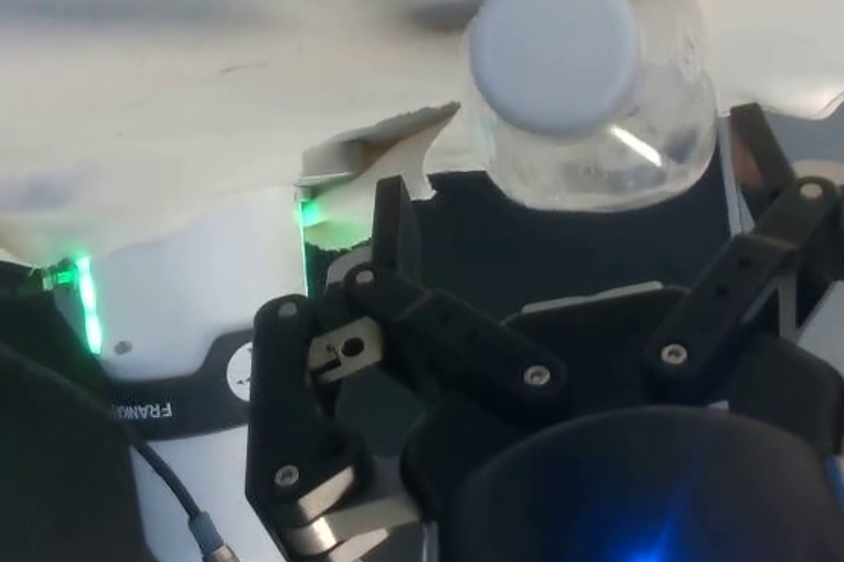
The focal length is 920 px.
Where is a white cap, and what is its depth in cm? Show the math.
Pixel: (553, 40)
Edges: (469, 50), (639, 50)
Apparent span = 639 - 469 = 170 px
Actual span ~ 3.1 cm
Depth = focal length * actual span / apparent span = 920 * 3.1 / 170 = 16.8 cm
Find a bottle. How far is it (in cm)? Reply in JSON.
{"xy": [587, 105], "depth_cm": 17.1}
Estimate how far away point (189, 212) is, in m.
0.500
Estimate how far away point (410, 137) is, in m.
0.517
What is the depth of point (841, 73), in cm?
60.9
